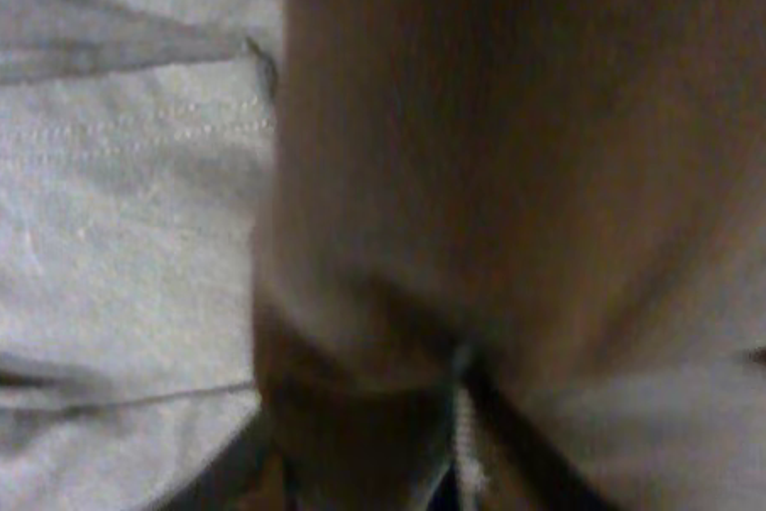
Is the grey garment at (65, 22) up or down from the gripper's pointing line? For pointing at the grey garment at (65, 22), the required vertical shift in the gripper's own frame is up.
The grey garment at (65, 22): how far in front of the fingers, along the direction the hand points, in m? 0.081m more.
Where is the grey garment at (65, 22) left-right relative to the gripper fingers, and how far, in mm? 87mm left to line up with the grey garment at (65, 22).
